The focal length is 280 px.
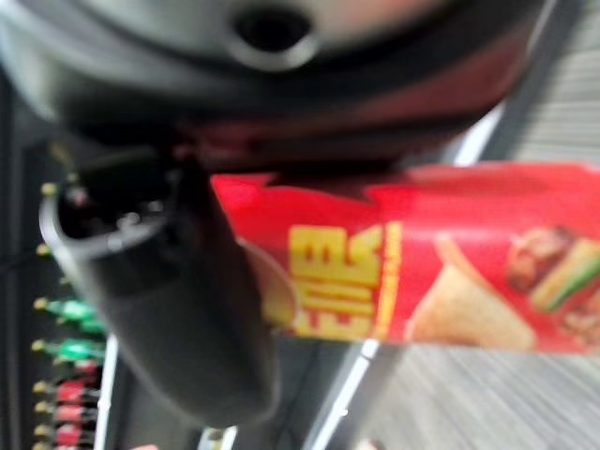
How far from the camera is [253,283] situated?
0.071 metres

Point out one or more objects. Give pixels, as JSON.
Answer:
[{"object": "red can", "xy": [422, 272]}]

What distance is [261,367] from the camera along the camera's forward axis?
72mm

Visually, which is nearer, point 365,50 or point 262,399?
point 365,50

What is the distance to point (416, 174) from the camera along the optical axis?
75mm

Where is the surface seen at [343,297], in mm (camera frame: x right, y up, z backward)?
(11, -16, -71)

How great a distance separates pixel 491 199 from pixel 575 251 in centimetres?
2.1

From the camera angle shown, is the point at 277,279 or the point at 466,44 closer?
the point at 466,44

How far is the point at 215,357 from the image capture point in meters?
0.066

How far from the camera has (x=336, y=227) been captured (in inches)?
2.67

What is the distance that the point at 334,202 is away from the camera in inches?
2.75

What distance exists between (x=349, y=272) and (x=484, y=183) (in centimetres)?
4.3

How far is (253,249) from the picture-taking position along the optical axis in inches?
2.75

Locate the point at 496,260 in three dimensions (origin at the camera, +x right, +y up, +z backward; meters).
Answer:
(0.046, -0.006, -0.066)

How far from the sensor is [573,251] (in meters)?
0.064

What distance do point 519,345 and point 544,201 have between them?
0.038 meters
